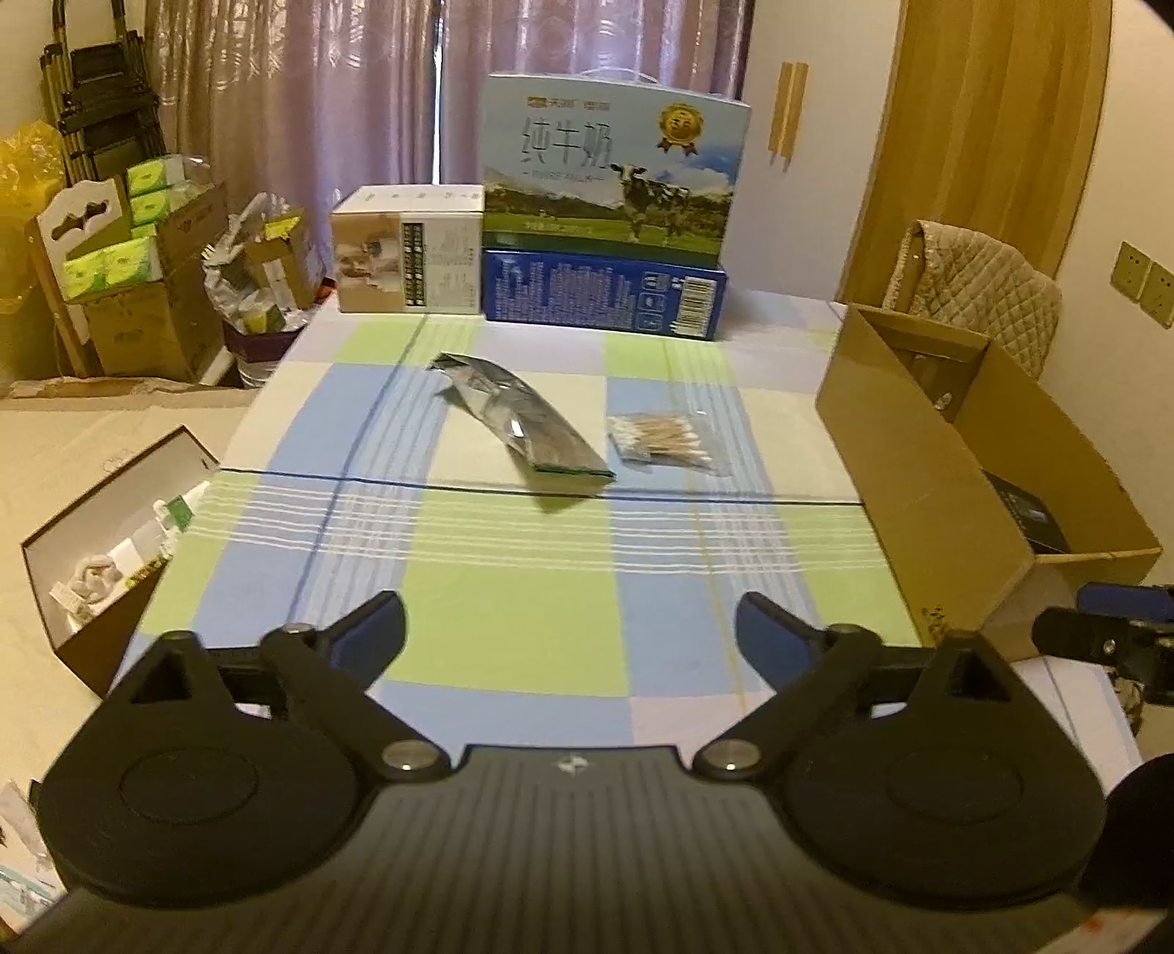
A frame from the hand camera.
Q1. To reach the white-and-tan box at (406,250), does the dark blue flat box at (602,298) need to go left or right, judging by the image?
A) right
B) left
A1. B

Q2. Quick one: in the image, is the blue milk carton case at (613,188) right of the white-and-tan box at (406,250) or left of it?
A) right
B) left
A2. A

